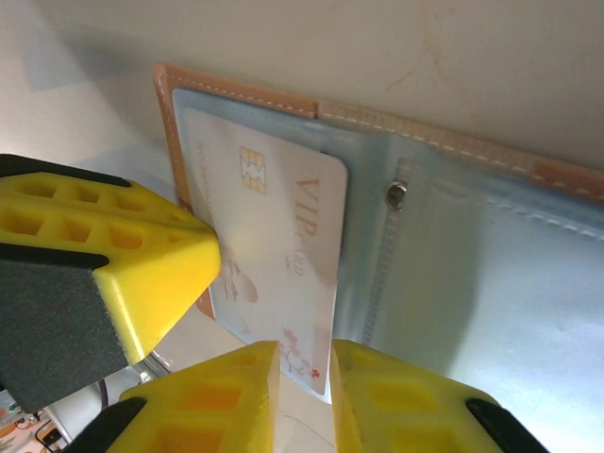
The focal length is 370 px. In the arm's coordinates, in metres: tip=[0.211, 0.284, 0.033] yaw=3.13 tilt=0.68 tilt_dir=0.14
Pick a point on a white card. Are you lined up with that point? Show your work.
White card: pixel (274, 236)
Going straight down, the gripper lands at: (339, 324)
Gap right in the image: about -0.022 m
Gap up in the image: about 0.022 m
Image right, in the arm's axes = (cos(yaw), sin(yaw)) = (cos(3.13), sin(3.13)) = (-1.000, 0.012)
Image up, in the arm's axes = (-sin(yaw), cos(yaw)) = (-0.012, -1.000)
Move = gap right * image right + gap up * image up = -0.022 * (-1.000, 0.012) + 0.022 * (-0.012, -1.000) = (0.022, -0.022) m
New position = tip + move = (0.211, 0.284) + (0.022, -0.022) = (0.233, 0.262) m
Distance to move = sqrt(0.022^2 + (-0.022)^2) = 0.031 m
Lined up (within 0.02 m)? 0.031 >= 0.02, so no
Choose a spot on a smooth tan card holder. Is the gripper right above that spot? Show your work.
Smooth tan card holder: pixel (236, 92)
Going straight down, the gripper lands at: (339, 324)
Gap right in the image: about -0.037 m
Gap up in the image: about 0.057 m
Image right, in the arm's axes = (cos(yaw), sin(yaw)) = (cos(3.13), sin(3.13)) = (-1.000, 0.012)
Image up, in the arm's axes = (-sin(yaw), cos(yaw)) = (-0.012, -1.000)
Move = gap right * image right + gap up * image up = -0.037 * (-1.000, 0.012) + 0.057 * (-0.012, -1.000) = (0.036, -0.057) m
New position = tip + move = (0.211, 0.284) + (0.036, -0.057) = (0.247, 0.227) m
Distance to move = sqrt(0.036^2 + (-0.057)^2) = 0.067 m
Lined up (within 0.02 m)? 0.067 >= 0.02, so no
